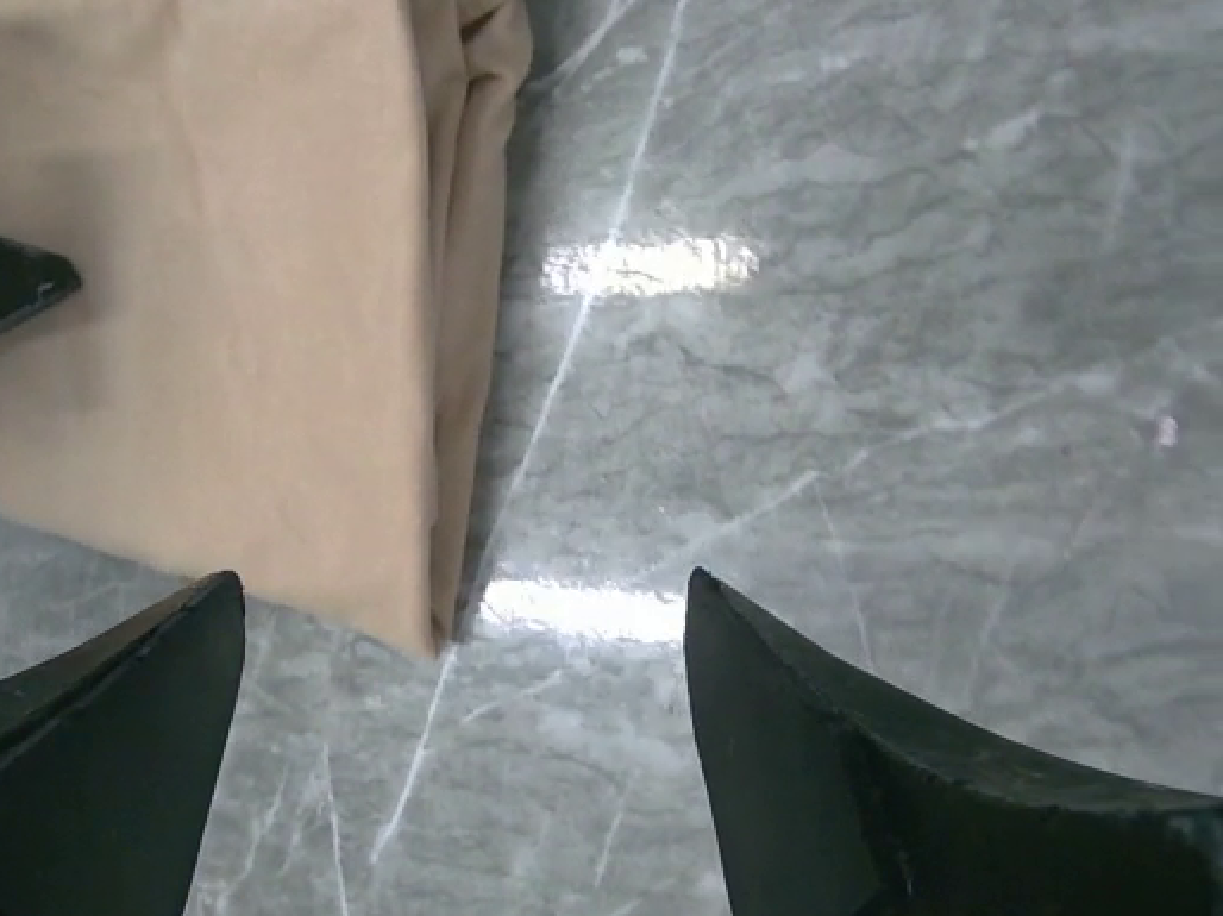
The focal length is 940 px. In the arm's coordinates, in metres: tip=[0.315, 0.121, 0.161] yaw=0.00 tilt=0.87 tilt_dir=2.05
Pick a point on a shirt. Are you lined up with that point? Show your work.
Shirt: pixel (215, 248)
Going straight down, the gripper lands at: (722, 487)
Offset right in the image ≈ -0.171 m
Offset up in the image ≈ 0.076 m
Image right, in the arm's axes = (cos(yaw), sin(yaw)) = (cos(0.00), sin(0.00)) = (1.000, 0.000)
Image up, in the arm's axes = (-sin(yaw), cos(yaw)) = (0.000, 1.000)
Move = offset right * image right + offset up * image up = -0.171 * (1.000, 0.000) + 0.076 * (0.000, 1.000) = (-0.171, 0.076) m
Target = tip + move = (0.315, 0.121) + (-0.171, 0.076) = (0.144, 0.197) m
Length of the move = sqrt((-0.171)^2 + 0.076^2) = 0.187 m
Lined up (within 0.02 m)? 0.187 >= 0.02, so no
